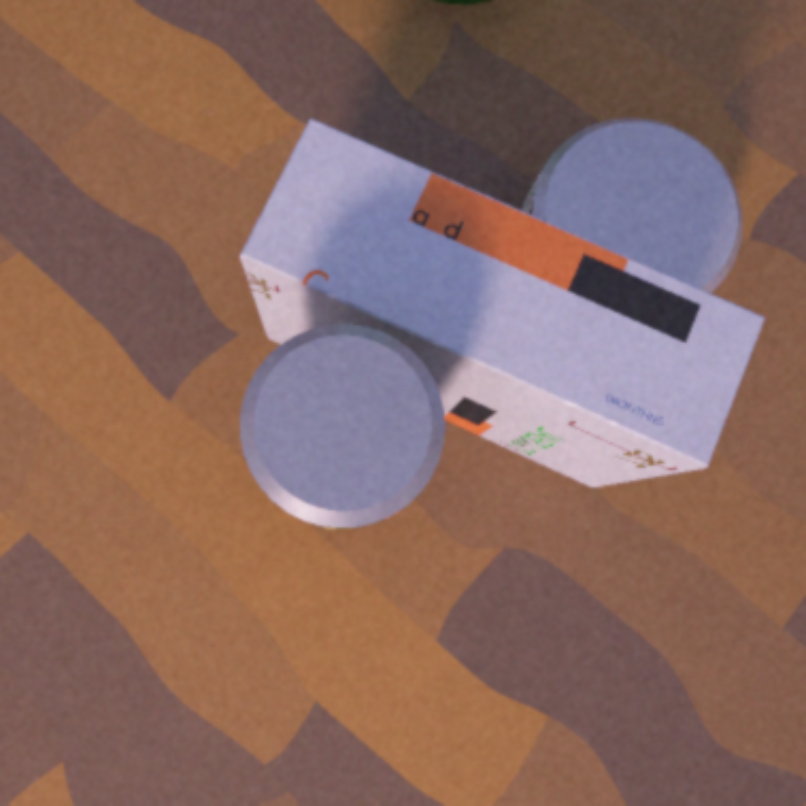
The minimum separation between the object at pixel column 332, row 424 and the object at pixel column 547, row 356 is 1.0cm.
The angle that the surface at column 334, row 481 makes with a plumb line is 90 degrees.
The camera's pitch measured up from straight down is 11 degrees.
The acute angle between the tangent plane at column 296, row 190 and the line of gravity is 90 degrees.
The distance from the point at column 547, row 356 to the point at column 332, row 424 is 7.4cm.
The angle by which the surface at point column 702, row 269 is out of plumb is 89 degrees.
